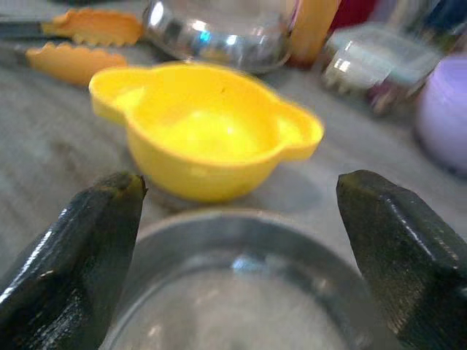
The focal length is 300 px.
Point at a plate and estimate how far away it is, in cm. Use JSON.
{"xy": [234, 291], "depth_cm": 15.6}
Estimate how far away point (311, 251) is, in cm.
15.4
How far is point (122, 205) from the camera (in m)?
0.080
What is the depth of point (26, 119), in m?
0.216
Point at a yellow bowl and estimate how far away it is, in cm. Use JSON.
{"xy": [207, 142], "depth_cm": 21.5}
